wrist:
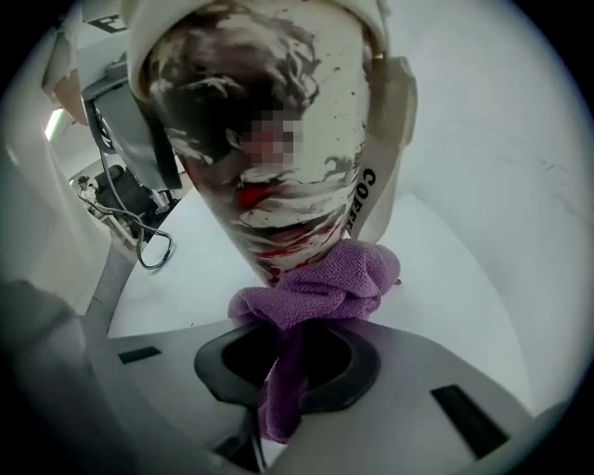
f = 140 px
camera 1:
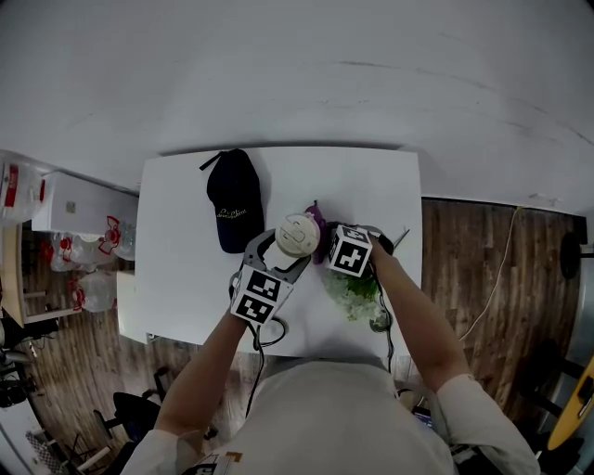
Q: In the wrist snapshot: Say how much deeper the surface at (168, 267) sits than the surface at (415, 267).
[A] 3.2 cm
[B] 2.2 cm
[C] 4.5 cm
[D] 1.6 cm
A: C
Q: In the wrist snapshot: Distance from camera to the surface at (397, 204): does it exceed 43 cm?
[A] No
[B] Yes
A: A
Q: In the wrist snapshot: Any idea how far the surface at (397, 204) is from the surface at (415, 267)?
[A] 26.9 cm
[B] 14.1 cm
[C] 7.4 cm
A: B
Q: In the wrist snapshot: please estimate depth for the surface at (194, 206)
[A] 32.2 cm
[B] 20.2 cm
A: A
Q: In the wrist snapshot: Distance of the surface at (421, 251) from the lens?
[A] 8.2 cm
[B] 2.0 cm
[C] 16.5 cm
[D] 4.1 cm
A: C
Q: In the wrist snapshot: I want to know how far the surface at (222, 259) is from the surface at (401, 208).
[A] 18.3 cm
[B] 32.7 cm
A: B
